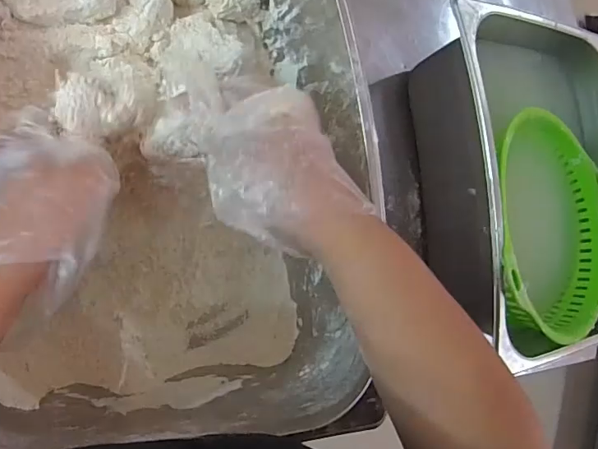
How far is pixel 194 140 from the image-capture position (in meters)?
0.326

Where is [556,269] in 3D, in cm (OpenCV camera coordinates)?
(33.9, 4.1, 59.0)

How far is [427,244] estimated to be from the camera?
1.777 ft

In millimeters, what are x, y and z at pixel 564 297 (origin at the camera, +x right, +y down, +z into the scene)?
(317, 66, 527)

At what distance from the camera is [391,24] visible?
1.768 ft

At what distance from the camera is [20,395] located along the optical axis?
0.351 metres

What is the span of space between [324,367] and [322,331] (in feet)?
0.121

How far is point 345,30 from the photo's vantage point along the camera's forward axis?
34.8cm

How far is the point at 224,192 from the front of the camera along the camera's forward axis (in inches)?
11.48

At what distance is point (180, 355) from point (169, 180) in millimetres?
172

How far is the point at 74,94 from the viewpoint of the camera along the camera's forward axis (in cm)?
28.7

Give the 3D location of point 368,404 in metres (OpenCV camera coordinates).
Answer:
(0.055, 0.123, 0.345)

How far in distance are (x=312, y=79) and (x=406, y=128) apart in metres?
0.186

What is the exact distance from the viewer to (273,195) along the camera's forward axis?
0.283m

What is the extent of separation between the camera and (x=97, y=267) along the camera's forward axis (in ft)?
1.310

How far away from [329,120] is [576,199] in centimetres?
35.7
